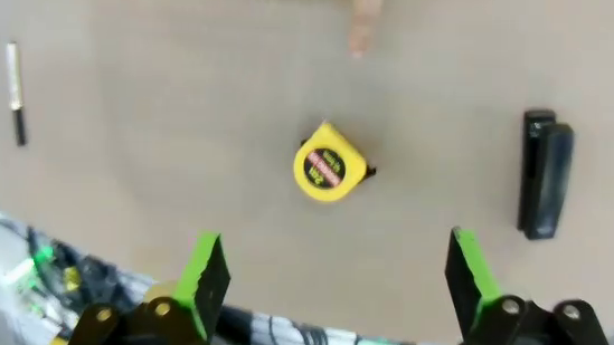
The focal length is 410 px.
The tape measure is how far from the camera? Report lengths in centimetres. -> From the lens, the tape measure is about 35.9 cm away.
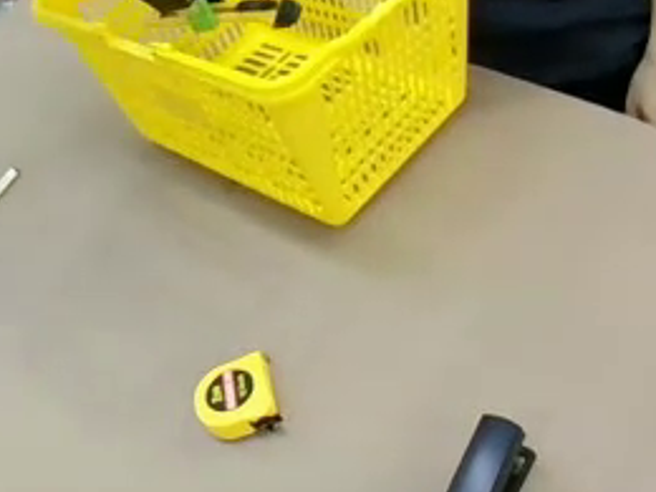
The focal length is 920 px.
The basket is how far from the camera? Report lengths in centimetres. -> From the lens, the basket is about 63.8 cm away.
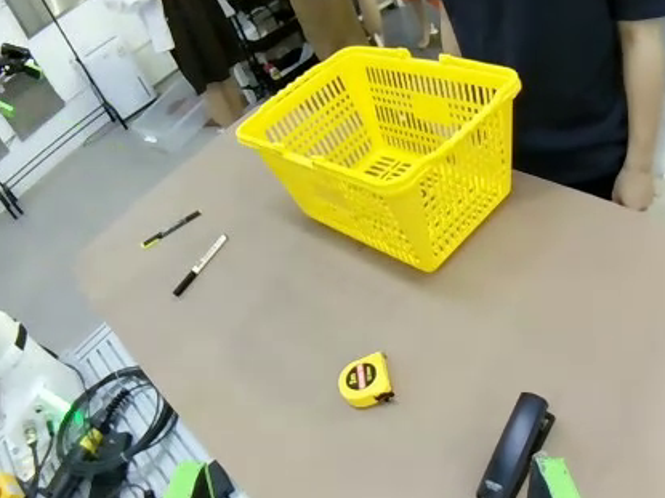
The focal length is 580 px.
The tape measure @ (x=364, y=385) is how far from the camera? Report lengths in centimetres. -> From the lens, the tape measure @ (x=364, y=385) is about 66.1 cm away.
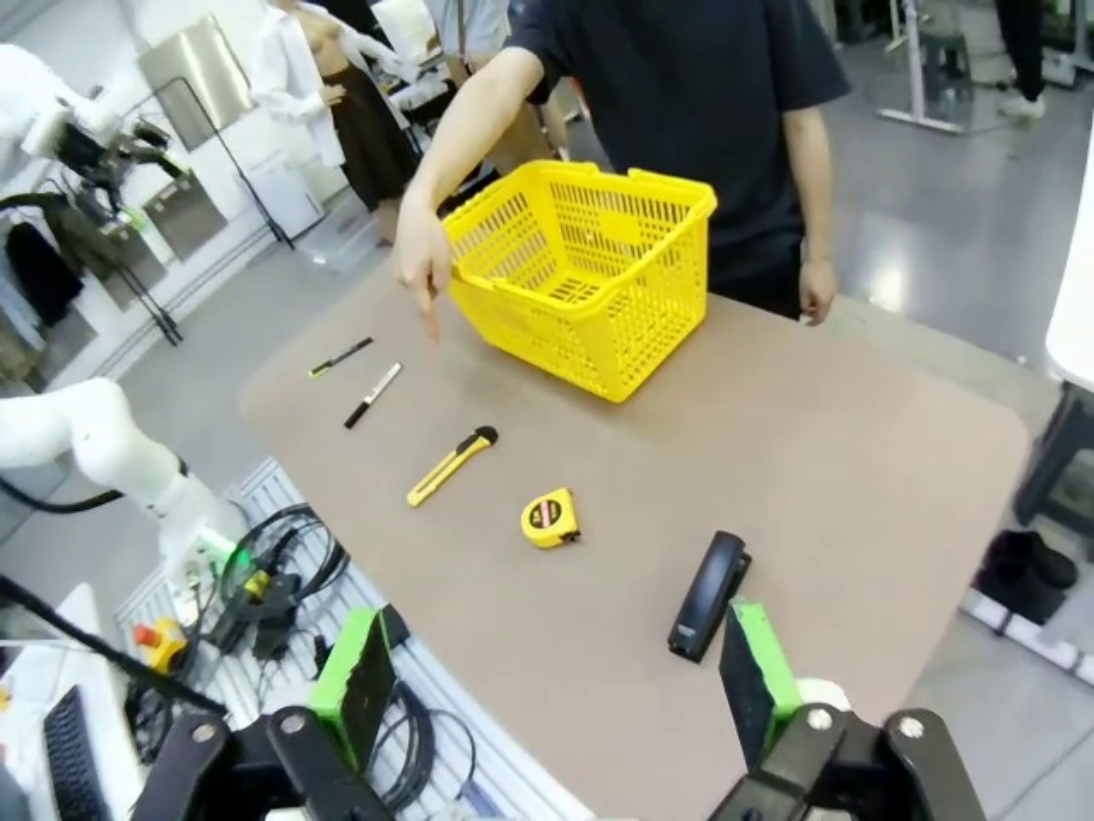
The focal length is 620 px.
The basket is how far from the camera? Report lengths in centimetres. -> From the lens, the basket is about 96.8 cm away.
